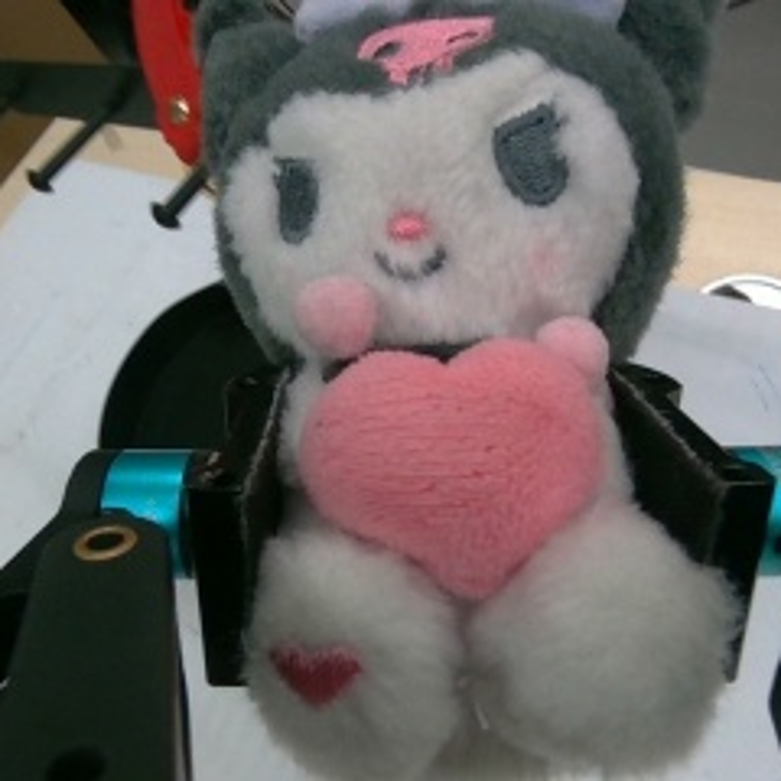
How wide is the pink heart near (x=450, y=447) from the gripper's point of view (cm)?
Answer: About 2.9 centimeters.
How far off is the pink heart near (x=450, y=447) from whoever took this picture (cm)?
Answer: The depth is 7.1 centimeters.
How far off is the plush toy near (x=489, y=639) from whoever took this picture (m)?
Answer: About 0.071 meters from the camera.
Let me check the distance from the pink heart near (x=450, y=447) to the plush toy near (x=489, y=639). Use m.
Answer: Estimated: 0.020 meters.
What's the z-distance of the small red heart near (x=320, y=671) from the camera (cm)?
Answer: Maybe 7.1 centimeters.
